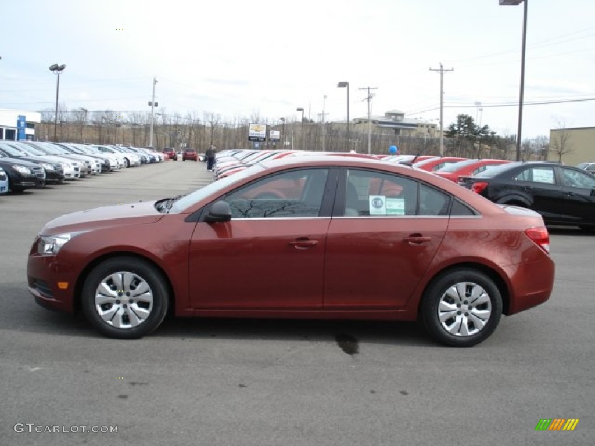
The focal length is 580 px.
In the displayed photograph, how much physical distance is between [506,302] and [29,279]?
168 inches

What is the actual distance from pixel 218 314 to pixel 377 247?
1474mm

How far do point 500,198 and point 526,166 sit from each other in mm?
1088

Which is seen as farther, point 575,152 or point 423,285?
point 575,152

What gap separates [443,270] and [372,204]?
0.85 metres

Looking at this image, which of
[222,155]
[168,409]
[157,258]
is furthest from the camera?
[222,155]

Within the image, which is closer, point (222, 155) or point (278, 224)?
point (278, 224)

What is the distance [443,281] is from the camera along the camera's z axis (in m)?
5.07

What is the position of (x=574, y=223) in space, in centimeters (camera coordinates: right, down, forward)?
(606, 1, 1280)

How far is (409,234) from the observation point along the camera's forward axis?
5.04 m

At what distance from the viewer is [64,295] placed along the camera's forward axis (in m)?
4.93

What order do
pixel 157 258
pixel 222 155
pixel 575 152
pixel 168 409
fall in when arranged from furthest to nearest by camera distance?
pixel 575 152, pixel 222 155, pixel 157 258, pixel 168 409

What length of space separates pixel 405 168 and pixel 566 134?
70645 mm

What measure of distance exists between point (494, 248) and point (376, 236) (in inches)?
42.0

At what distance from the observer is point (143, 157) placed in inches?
1972

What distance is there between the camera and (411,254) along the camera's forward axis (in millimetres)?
5035

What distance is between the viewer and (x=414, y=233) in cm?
505

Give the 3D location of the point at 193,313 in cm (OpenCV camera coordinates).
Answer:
(-89, 77, 500)

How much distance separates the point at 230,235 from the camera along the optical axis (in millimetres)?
4922

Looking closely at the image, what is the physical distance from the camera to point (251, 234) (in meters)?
4.93

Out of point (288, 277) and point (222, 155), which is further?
point (222, 155)

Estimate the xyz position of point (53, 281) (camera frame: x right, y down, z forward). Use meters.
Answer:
(-2.05, 0.50, 4.92)

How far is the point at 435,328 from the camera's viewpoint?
16.8 feet
